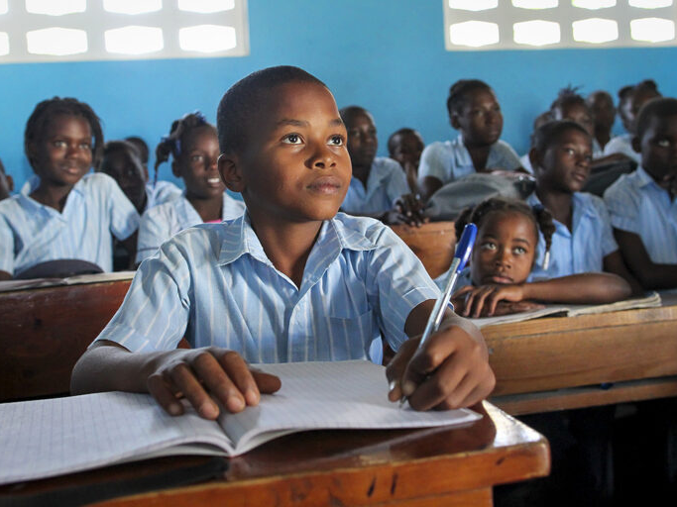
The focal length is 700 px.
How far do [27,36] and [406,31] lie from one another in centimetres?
261

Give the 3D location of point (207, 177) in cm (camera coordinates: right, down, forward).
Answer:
(-53, -31, 286)

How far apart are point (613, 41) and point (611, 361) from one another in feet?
15.3

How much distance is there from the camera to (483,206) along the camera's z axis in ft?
6.61

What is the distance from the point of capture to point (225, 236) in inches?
42.9

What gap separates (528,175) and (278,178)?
74.1 inches

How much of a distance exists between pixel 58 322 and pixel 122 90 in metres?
3.37

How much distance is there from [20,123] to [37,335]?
3.31m

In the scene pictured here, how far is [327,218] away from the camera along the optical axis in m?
1.03

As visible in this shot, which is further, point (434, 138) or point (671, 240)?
point (434, 138)

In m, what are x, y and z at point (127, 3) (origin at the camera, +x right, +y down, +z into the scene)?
(-1.40, -1.67, 4.67)

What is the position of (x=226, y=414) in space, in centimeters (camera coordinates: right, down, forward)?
(-9, 13, 58)

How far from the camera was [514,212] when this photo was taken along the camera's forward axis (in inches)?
74.9

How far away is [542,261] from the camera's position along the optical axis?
2.23 metres

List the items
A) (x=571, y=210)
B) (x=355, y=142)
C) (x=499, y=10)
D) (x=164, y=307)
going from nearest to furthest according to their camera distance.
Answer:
1. (x=164, y=307)
2. (x=571, y=210)
3. (x=355, y=142)
4. (x=499, y=10)

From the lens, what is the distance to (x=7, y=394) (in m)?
1.63

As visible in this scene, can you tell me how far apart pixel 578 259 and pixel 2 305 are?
177 centimetres

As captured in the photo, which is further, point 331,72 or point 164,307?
point 331,72

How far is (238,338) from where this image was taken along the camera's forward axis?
1.03m

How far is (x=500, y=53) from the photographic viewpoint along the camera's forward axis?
213 inches

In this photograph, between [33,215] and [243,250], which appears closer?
[243,250]

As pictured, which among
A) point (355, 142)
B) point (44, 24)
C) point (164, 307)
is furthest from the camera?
point (44, 24)

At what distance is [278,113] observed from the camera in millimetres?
1021
